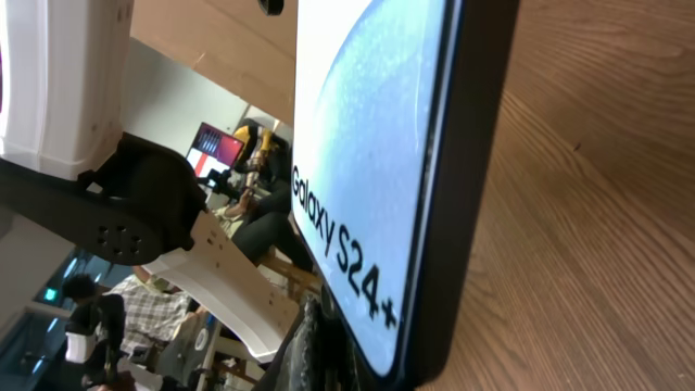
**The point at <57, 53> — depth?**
7.4 inches

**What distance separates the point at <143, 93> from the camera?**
142.8 inches

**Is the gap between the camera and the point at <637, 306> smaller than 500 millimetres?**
yep

